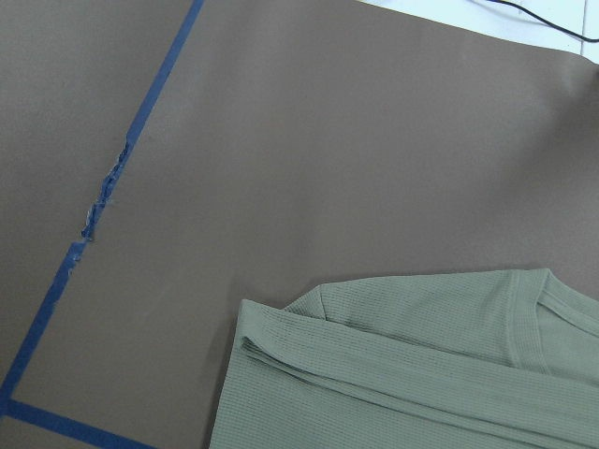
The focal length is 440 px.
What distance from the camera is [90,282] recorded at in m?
0.304

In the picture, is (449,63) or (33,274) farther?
(449,63)

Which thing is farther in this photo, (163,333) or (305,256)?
(305,256)

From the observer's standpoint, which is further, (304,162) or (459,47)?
(459,47)

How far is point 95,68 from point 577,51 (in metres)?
0.540

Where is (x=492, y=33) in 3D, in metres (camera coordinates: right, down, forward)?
(0.236, -0.238, 0.532)

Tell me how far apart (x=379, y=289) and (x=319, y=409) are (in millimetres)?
91

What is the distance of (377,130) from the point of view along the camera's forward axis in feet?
1.171

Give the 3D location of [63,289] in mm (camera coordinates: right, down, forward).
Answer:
(-164, 43, 302)

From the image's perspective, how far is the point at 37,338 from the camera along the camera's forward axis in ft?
0.953

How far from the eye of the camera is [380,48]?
0.385 m

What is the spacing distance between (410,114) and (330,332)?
7.56 inches

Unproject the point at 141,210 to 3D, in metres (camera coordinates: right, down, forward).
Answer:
(-0.118, -0.013, 0.324)

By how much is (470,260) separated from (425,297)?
46 millimetres

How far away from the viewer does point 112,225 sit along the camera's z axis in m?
0.319

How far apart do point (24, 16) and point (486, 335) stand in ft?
1.512

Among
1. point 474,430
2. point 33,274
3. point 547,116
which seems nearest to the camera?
point 474,430

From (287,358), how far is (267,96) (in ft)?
0.690

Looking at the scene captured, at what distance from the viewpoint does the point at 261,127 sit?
35.3 centimetres

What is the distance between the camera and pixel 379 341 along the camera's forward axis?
29.9cm

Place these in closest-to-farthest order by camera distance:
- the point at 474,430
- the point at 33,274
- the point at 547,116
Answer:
the point at 474,430 < the point at 33,274 < the point at 547,116

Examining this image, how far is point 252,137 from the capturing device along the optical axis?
349 mm

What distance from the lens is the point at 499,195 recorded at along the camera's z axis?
342 millimetres
